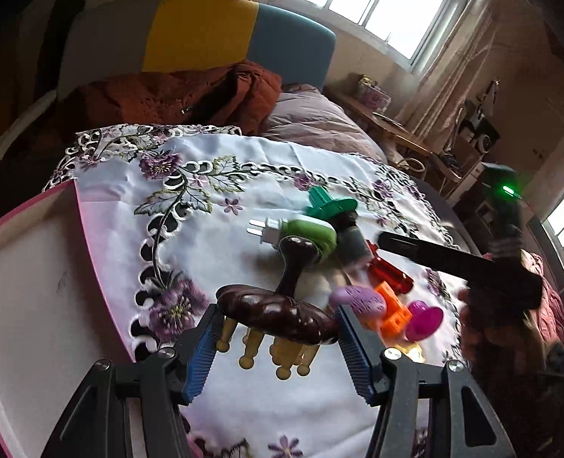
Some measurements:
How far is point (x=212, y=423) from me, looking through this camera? About 0.118 metres.
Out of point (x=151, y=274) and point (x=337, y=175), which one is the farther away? Point (x=337, y=175).
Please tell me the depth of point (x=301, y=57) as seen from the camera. About 0.749 metres.
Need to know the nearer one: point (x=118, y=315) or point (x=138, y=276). Point (x=118, y=315).
